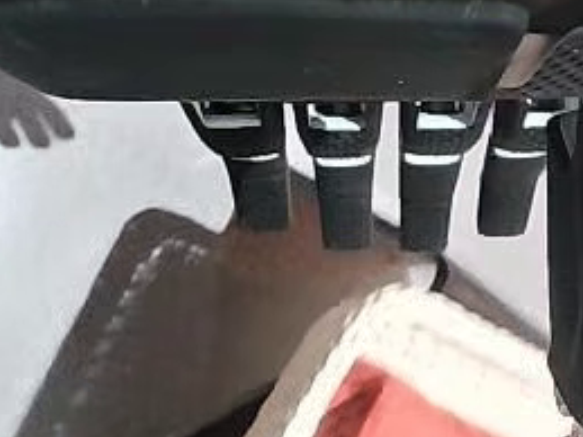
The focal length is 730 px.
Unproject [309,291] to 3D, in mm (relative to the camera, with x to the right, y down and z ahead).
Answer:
(21, 86, 844)

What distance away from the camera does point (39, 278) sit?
72.1 cm

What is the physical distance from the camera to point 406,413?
446mm

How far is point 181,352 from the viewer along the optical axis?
0.79 metres

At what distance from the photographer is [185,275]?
0.78m

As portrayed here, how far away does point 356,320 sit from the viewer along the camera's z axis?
1.318ft

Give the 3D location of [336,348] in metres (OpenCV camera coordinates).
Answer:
(0.025, 0.073, 0.404)

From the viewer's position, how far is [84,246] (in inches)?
28.78

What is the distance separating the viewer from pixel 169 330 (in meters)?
0.78

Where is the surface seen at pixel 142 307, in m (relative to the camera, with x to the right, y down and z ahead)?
(-0.149, 0.093, 0.762)

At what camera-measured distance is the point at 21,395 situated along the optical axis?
2.389 feet

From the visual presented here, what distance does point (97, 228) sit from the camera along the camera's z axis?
73.6 centimetres
